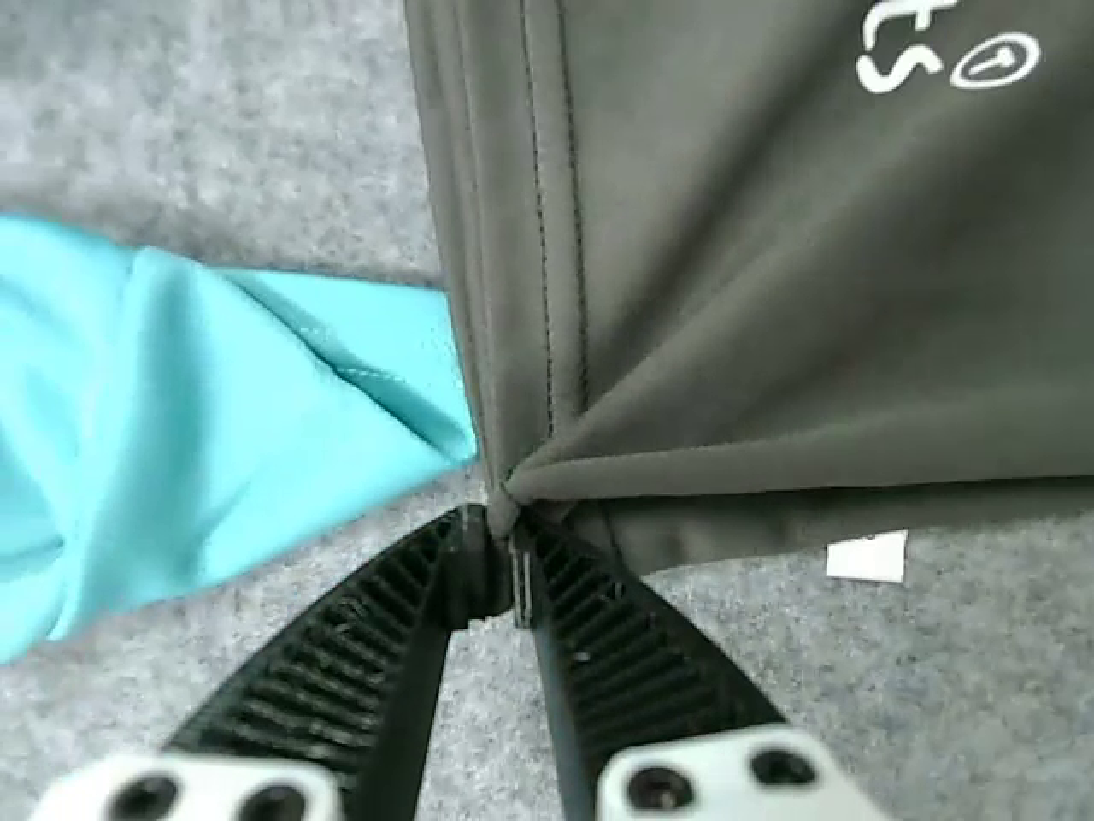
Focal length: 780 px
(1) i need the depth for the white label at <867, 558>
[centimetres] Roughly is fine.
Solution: Its depth is about 15 cm.
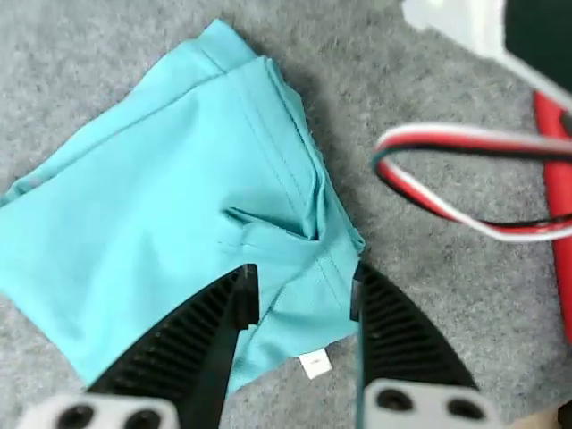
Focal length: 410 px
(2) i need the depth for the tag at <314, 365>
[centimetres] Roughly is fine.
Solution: Its depth is about 22 cm.
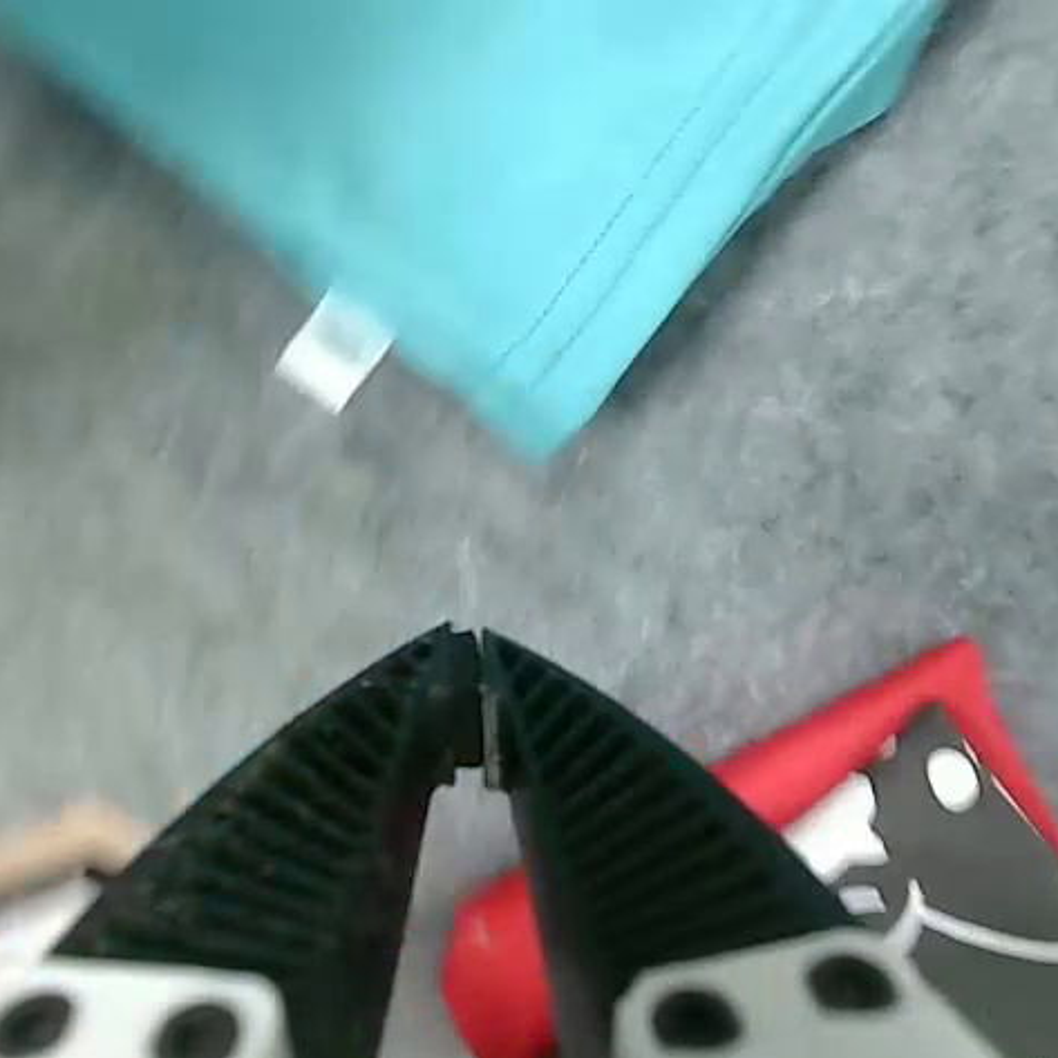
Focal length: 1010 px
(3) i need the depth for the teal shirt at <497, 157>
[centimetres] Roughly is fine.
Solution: Its depth is about 19 cm.
